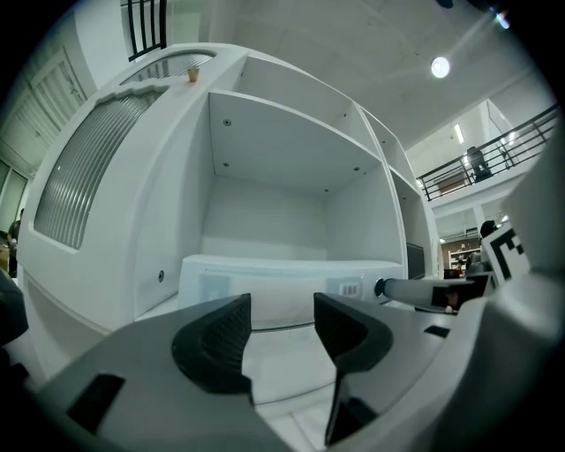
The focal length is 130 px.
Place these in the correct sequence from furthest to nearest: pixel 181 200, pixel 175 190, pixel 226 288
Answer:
1. pixel 181 200
2. pixel 175 190
3. pixel 226 288

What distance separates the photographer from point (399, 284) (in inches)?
4.64

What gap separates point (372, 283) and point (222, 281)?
173mm

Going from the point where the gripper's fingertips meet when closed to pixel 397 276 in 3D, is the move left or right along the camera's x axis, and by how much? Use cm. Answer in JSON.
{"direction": "right", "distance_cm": 19.1}

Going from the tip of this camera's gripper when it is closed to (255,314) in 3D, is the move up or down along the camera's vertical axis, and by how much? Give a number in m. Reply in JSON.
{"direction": "down", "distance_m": 0.020}

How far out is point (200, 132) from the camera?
17.7cm

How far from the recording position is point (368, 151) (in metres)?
0.253

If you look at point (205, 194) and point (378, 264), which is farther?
point (205, 194)

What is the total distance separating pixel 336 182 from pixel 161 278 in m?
0.450

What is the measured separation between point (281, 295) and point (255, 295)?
0.070 ft

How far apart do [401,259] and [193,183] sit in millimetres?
421

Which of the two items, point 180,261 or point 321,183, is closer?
point 180,261

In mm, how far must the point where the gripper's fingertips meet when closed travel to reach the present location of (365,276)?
89

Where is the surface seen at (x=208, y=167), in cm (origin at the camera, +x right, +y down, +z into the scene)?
(-17.3, -14.3, 28.0)

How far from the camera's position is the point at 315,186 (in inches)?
16.27

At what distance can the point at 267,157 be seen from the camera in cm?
30.0

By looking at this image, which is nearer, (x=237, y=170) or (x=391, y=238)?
(x=391, y=238)

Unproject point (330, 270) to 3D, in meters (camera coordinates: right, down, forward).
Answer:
(0.046, 0.041, 0.119)

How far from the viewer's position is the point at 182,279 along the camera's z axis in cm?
9.2

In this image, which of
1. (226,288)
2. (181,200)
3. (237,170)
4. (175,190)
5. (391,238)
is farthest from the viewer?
(237,170)

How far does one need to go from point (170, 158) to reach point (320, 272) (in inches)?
7.87

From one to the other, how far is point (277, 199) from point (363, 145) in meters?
0.315

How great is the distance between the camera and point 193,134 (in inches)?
6.07

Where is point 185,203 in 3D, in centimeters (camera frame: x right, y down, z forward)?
(-15.5, -3.9, 18.9)

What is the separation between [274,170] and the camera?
0.350 metres

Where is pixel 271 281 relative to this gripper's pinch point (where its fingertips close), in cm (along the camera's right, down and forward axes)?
(-1.6, -0.9, -0.4)

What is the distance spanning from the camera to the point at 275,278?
0.350 ft
